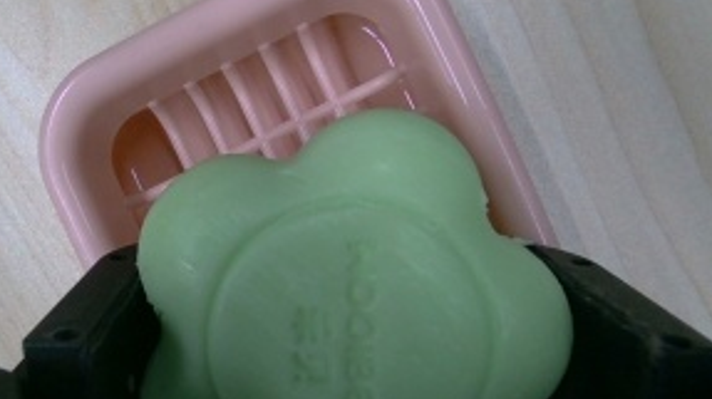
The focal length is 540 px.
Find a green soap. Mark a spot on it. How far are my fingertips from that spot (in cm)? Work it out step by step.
Where the fingertips would meet: at (329, 266), depth: about 11.2 cm
Green soap: at (365, 340), depth: about 6.9 cm
Forward = object depth - fingertip depth = 6.9 - 11.2 = -4.3 cm
Right of the fingertips: about 0.1 cm
Down from the fingertips: about 0.7 cm
Distance = sqrt(forward^2 + right^2 + down^2) = sqrt((-4.3)^2 + 0.1^2 + 0.7^2) = 4.4 cm
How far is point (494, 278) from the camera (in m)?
0.071
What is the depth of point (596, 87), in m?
0.126
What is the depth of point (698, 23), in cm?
12.2
